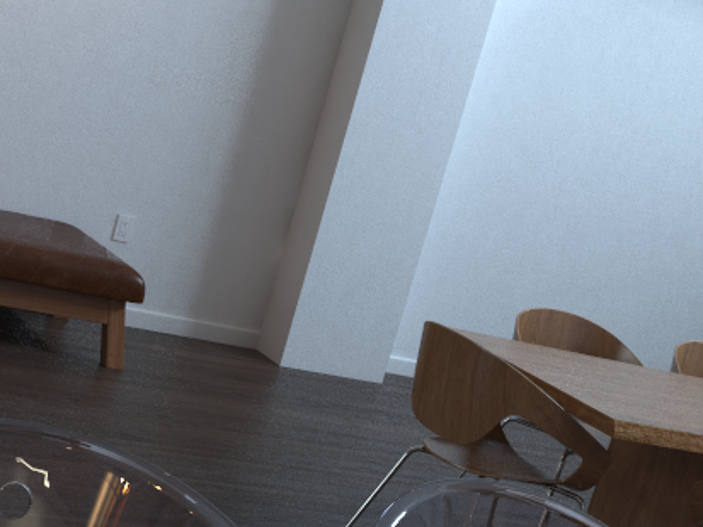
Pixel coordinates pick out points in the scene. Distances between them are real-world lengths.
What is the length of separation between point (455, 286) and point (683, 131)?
1.63 meters

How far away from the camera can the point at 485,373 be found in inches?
170

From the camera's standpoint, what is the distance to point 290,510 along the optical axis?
507 cm

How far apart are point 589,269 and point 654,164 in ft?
2.26

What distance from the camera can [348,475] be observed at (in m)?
5.75

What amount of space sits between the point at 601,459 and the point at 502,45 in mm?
3863

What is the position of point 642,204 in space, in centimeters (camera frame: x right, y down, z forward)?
(164, -33, 859)

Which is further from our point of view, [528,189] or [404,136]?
[528,189]

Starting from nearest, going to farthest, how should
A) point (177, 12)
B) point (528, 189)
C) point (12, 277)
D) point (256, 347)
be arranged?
1. point (12, 277)
2. point (177, 12)
3. point (256, 347)
4. point (528, 189)

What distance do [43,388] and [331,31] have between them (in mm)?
2593

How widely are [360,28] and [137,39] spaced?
1085 millimetres

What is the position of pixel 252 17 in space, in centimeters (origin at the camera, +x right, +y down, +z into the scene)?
(-47, -116, 726)

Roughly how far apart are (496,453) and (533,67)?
370 centimetres

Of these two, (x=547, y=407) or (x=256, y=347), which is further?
(x=256, y=347)

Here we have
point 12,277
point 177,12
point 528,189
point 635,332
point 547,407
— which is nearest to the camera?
point 547,407

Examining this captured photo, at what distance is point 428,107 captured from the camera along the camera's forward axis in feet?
24.5

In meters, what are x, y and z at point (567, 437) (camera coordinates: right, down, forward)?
(0.63, 0.51, 4.36)

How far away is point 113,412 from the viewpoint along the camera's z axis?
5678 mm

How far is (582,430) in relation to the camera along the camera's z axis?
4367mm

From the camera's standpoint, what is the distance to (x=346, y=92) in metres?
7.36

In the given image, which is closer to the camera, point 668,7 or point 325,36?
point 325,36

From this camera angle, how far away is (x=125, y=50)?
7.01m

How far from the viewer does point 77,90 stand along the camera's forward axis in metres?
6.95
